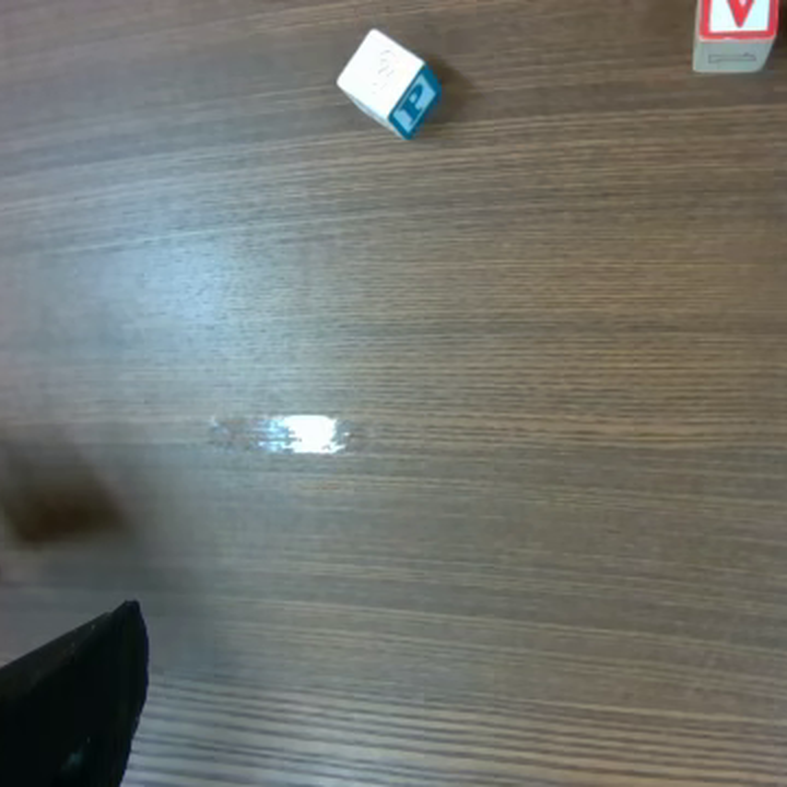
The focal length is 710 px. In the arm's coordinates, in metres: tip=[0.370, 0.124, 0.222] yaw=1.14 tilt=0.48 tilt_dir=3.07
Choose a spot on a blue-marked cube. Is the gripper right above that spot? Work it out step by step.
Blue-marked cube: at (390, 81)
Where the gripper would land: (582, 479)
Offset right in the picture ≈ -0.084 m
Offset up in the picture ≈ 0.177 m
Picture right, in the arm's axes = (cos(yaw), sin(yaw)) = (cos(1.14), sin(1.14)) = (0.418, 0.909)
Picture up, in the arm's axes = (-sin(yaw), cos(yaw)) = (-0.909, 0.418)
Move = offset right × picture right + offset up × picture up = -0.084 × (0.418, 0.909) + 0.177 × (-0.909, 0.418) = (-0.196, -0.002) m
Goal = tip + move = (0.370, 0.124) + (-0.196, -0.002) = (0.174, 0.122) m
Length of the move = √((-0.196)² + (-0.002)²) = 0.196 m
Lined up (within 0.02 m)? 0.196 ≥ 0.02, so no
